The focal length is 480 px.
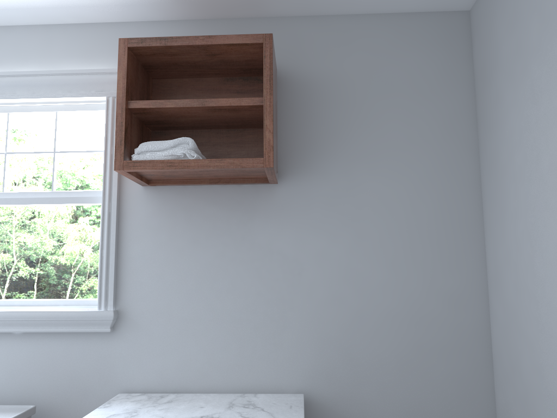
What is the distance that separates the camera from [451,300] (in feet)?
7.10

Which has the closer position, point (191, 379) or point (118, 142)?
point (118, 142)

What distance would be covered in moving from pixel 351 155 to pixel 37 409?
1.85 metres

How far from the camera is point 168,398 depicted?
6.81 feet

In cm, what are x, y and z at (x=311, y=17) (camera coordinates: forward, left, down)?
(238, -16, -94)

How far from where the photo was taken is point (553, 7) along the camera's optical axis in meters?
1.58

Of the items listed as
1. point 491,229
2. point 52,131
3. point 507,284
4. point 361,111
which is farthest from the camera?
point 52,131

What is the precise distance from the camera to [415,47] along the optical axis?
233cm

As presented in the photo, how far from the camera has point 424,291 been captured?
7.14 ft

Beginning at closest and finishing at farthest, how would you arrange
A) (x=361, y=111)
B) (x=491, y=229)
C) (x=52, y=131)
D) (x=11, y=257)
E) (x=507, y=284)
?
(x=507, y=284)
(x=491, y=229)
(x=361, y=111)
(x=11, y=257)
(x=52, y=131)

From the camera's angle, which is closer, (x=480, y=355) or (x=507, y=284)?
(x=507, y=284)

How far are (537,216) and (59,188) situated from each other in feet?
47.6

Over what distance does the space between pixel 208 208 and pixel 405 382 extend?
118 cm

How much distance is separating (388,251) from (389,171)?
373mm

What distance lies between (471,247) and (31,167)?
47.4 feet

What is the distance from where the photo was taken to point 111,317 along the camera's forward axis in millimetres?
2177

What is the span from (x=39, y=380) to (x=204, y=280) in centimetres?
88

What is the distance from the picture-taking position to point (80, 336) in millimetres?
2222

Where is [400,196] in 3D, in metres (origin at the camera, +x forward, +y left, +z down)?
(2.24, -0.57, -0.06)

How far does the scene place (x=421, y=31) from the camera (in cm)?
234

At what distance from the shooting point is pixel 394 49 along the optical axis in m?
2.33

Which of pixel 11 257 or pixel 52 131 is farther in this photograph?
pixel 52 131

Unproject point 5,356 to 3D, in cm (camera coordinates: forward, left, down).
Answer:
(223, 126, 68)
